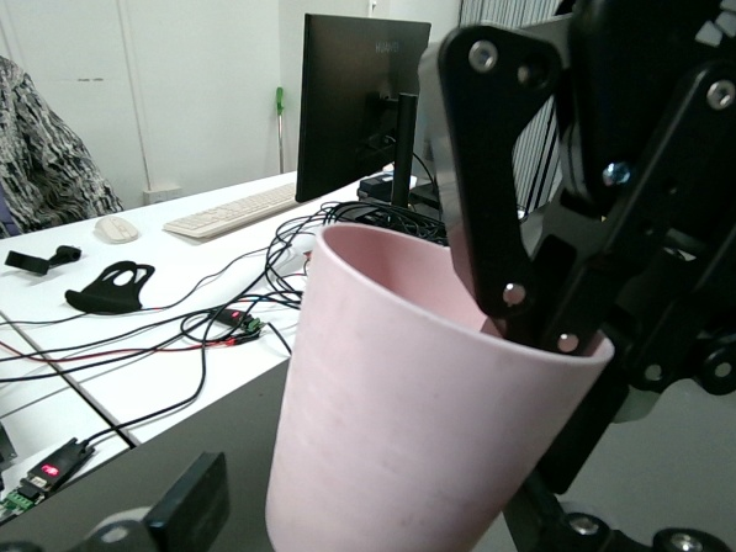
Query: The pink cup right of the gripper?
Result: Yes.
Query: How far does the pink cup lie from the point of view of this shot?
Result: About 0.100 m.
